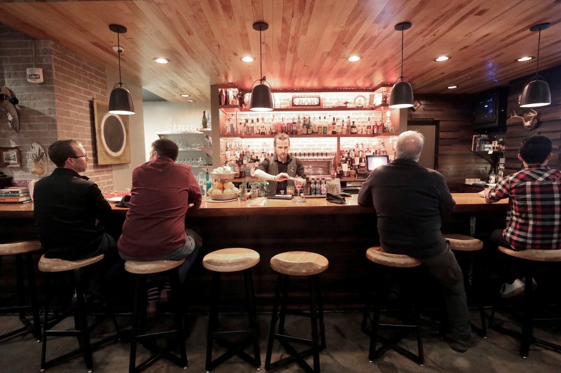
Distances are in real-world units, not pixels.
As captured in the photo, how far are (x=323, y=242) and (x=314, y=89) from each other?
159 inches

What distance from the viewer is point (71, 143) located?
2.35 meters

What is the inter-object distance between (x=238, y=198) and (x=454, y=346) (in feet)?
7.29

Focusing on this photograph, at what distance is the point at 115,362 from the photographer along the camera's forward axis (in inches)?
89.4

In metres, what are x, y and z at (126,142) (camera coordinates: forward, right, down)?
(5.45, -2.85, -0.81)

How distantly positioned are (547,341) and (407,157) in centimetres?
196

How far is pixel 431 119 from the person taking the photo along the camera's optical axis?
276 inches

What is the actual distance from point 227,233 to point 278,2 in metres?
2.23

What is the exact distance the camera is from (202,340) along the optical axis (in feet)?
8.24

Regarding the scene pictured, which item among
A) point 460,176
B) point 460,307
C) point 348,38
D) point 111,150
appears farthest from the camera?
point 460,176

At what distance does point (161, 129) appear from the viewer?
8.68 m

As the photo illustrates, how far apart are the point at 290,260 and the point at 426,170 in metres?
1.17

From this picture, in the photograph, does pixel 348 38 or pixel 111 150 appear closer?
pixel 348 38

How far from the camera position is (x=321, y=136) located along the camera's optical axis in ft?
18.7

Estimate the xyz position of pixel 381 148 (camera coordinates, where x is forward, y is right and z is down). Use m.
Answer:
(6.08, 2.09, -0.79)

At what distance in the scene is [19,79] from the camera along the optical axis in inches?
149

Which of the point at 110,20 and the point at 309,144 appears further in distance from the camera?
the point at 309,144

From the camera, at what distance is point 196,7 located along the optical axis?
2822 millimetres

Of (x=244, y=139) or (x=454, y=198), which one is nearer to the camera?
(x=454, y=198)

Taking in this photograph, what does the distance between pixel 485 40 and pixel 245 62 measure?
3.18 metres

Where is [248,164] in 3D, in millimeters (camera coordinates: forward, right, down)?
(5793, -632, -442)

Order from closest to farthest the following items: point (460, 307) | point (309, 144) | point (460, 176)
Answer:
point (460, 307), point (309, 144), point (460, 176)

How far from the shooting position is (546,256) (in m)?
2.18
